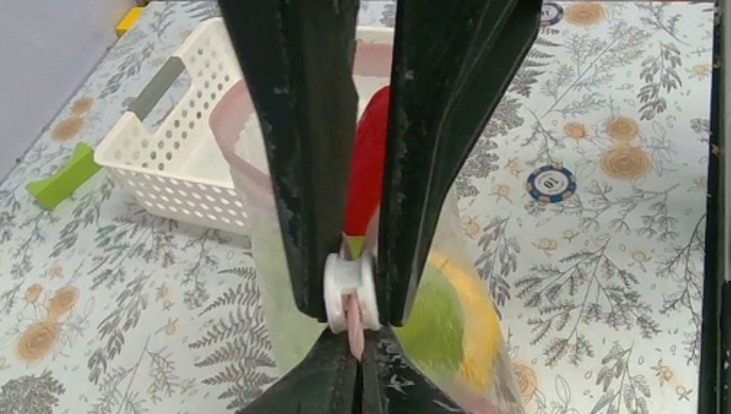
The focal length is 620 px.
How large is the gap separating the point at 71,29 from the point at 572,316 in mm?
705

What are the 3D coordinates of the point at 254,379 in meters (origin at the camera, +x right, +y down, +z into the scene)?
(-0.085, 0.133, 0.470)

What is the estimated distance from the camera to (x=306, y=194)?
111 millimetres

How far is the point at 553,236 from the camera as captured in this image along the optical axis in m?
0.497

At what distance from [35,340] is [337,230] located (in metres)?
0.517

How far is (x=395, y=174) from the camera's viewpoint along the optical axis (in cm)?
10.6

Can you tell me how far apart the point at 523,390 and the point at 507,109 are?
28.4cm

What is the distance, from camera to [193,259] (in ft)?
1.845

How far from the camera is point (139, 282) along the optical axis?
22.00 inches

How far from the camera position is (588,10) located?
0.670 m

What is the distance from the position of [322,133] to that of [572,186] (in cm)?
44.9

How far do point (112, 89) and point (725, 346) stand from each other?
0.700m

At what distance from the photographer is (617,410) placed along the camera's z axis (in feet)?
1.306

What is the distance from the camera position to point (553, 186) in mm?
527

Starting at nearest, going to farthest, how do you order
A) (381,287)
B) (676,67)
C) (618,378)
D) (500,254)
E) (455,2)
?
(455,2), (381,287), (618,378), (500,254), (676,67)

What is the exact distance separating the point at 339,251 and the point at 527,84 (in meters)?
0.531

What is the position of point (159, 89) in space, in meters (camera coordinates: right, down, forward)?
(-0.197, -0.113, 0.606)

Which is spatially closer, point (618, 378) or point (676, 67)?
point (618, 378)

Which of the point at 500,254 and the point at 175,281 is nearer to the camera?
the point at 500,254

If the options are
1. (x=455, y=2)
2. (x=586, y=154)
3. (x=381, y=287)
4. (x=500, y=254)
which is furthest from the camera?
(x=586, y=154)

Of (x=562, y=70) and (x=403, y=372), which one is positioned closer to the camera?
(x=403, y=372)

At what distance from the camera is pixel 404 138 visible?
0.102 meters

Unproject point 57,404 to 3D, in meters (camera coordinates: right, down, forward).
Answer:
(-0.250, 0.160, 0.494)
